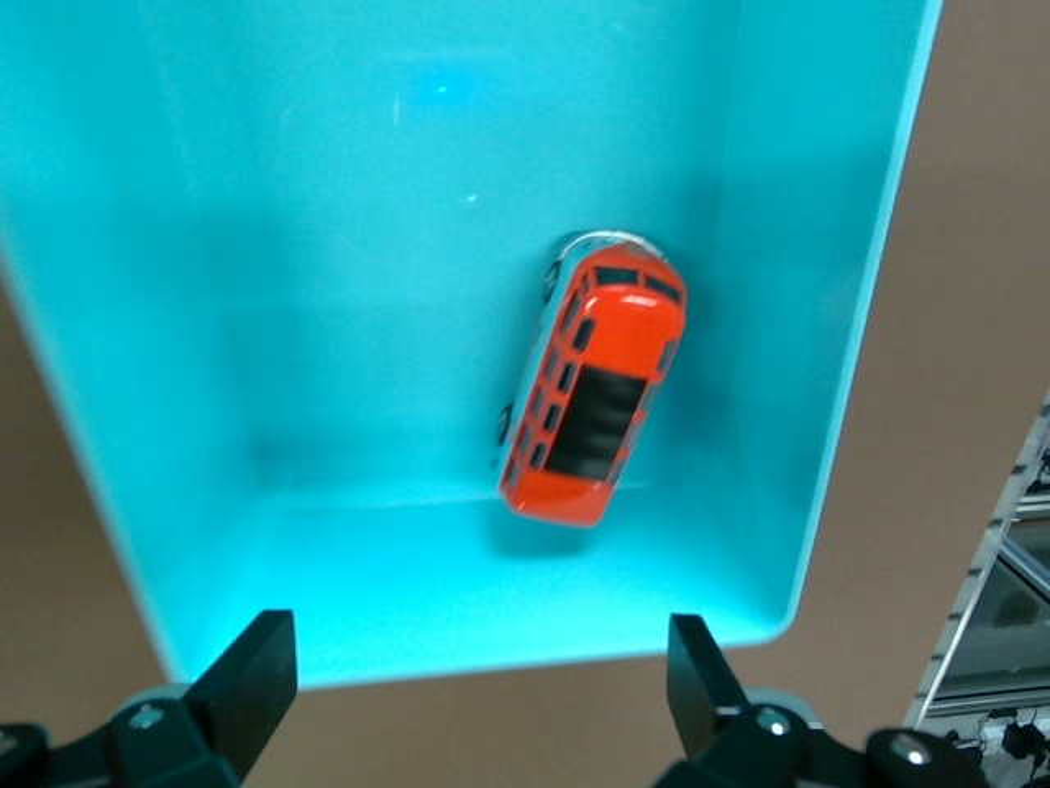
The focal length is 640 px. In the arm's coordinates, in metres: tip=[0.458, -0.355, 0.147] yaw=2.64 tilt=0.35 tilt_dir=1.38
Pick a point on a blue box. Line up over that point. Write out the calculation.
Blue box: at (286, 217)
Spot straight below the gripper: (466, 385)
Error right in the picture ≈ -0.069 m
Error up in the picture ≈ 0.081 m
Picture right, in the arm's axes = (cos(yaw), sin(yaw)) = (cos(2.64), sin(2.64)) = (-0.877, 0.481)
Picture up, in the arm's axes = (-sin(yaw), cos(yaw)) = (-0.481, -0.877)
Move = error right * picture right + error up * picture up = -0.069 * (-0.877, 0.481) + 0.081 * (-0.481, -0.877) = (0.022, -0.104) m
New position = tip + move = (0.458, -0.355) + (0.022, -0.104) = (0.480, -0.459) m
Distance to move = sqrt(0.022^2 + (-0.104)^2) = 0.106 m
Lined up before the move (within 0.02 m)? 0.106 >= 0.02, so no
